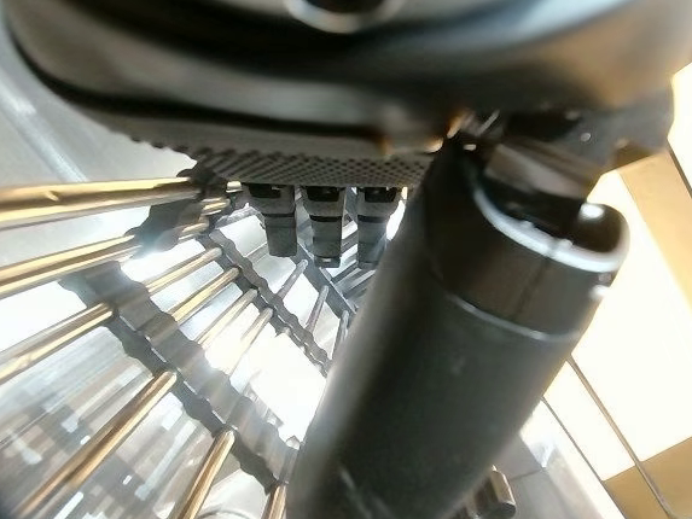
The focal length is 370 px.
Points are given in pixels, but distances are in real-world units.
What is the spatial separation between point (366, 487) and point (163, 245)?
7.9 cm

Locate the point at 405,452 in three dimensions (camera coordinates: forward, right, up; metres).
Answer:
(0.068, 0.011, -0.037)

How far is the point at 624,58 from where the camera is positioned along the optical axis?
4.4 centimetres

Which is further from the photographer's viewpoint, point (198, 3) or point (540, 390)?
point (540, 390)

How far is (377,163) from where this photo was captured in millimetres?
64

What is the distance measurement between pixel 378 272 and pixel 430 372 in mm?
20

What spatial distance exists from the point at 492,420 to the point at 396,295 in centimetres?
3.0

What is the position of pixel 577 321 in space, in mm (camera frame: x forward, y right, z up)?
(57, 37, -10)

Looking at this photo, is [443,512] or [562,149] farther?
[443,512]

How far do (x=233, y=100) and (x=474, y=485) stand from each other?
8.2cm

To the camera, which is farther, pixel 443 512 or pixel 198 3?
pixel 443 512

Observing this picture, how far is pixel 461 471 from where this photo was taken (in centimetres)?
6.9

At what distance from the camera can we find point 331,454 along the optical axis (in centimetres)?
7.3

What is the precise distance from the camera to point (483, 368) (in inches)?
2.35

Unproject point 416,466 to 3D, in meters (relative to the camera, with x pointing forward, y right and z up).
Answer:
(0.069, 0.014, -0.040)

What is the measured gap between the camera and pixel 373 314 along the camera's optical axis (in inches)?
2.62

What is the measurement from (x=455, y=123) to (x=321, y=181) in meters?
0.030

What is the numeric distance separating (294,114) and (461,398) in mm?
53

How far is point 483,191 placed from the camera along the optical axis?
2.12 inches

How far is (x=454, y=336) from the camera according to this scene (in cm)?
5.8

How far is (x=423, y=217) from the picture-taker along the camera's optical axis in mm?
58
